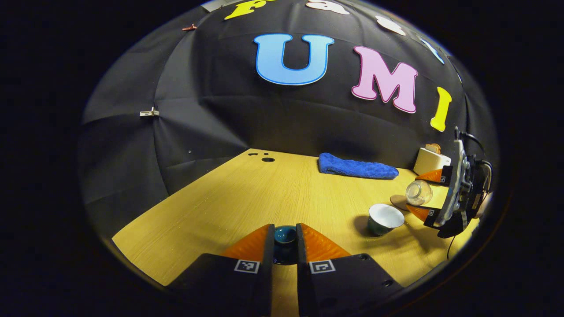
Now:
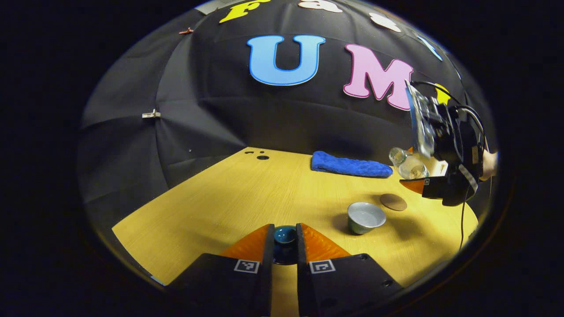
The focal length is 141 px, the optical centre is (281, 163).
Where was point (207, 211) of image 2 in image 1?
[217, 219]
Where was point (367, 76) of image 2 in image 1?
[375, 78]
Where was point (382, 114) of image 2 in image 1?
[388, 116]
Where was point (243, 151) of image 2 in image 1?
[246, 153]
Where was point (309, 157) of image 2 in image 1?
[315, 159]
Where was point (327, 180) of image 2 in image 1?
[337, 182]
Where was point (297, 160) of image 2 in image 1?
[304, 163]
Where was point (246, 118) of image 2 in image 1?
[250, 118]
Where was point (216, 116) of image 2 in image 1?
[218, 116]
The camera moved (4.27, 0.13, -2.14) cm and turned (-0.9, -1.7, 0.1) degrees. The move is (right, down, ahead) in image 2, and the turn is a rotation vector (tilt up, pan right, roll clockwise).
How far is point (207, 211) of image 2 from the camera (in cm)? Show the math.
Same point in image 1: (217, 219)
Lens distortion: too large to triangulate
Estimated depth ≈ 24.9 cm
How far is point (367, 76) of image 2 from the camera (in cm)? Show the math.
Same point in image 1: (375, 78)
Lens distortion: too large to triangulate
Estimated depth ≈ 38.4 cm
